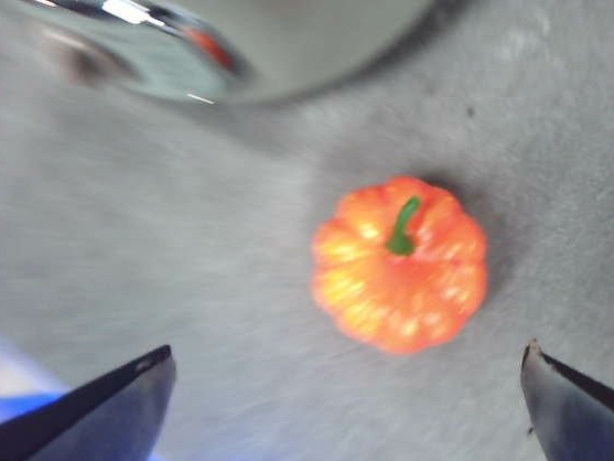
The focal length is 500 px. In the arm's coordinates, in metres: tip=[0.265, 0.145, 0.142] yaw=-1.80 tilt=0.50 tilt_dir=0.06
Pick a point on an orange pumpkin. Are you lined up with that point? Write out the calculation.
Orange pumpkin: pixel (399, 280)
Where the gripper would land: (379, 341)
Offset right in the picture ≈ 0.009 m
Offset up in the picture ≈ 0.028 m
Picture right, in the arm's axes = (cos(yaw), sin(yaw)) = (cos(-1.80), sin(-1.80)) = (-0.227, -0.974)
Picture up, in the arm's axes = (-sin(yaw), cos(yaw)) = (0.974, -0.227)
Move = offset right * picture right + offset up * picture up = 0.009 * (-0.227, -0.974) + 0.028 * (0.974, -0.227) = (0.025, -0.015) m
Goal = tip + move = (0.265, 0.145) + (0.025, -0.015) = (0.290, 0.130) m
Distance to move = sqrt(0.025^2 + (-0.015)^2) = 0.029 m
Lined up (within 0.02 m)? 0.029 >= 0.02, so no
